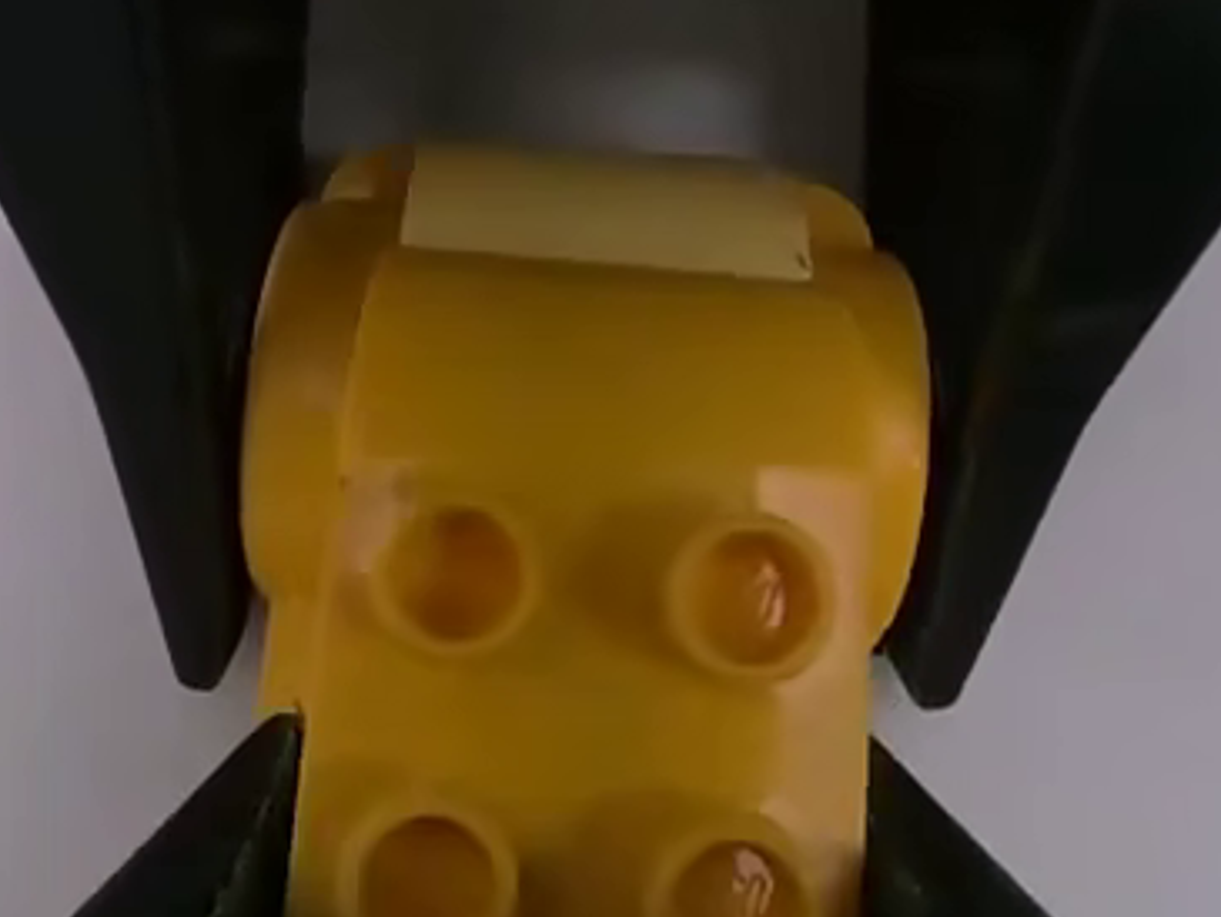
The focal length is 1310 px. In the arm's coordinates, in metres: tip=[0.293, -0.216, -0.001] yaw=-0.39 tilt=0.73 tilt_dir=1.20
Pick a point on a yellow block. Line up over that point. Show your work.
Yellow block: pixel (580, 496)
Spot straight below the gripper: (554, 791)
Gap right in the picture: about 0.002 m
Gap up in the picture: about 0.019 m
Picture right, in the arm's axes = (cos(yaw), sin(yaw)) = (cos(-0.39), sin(-0.39)) = (0.925, -0.380)
Picture up, in the arm's axes = (-sin(yaw), cos(yaw)) = (0.380, 0.925)
Move = gap right * picture right + gap up * picture up = 0.002 * (0.925, -0.380) + 0.019 * (0.380, 0.925) = (0.009, 0.017) m
Goal = tip + move = (0.293, -0.216) + (0.009, 0.017) = (0.302, -0.199) m
Length of the move = sqrt(0.009^2 + 0.017^2) = 0.019 m
Lined up before the move (within 0.02 m)? 0.019 < 0.02, so yes
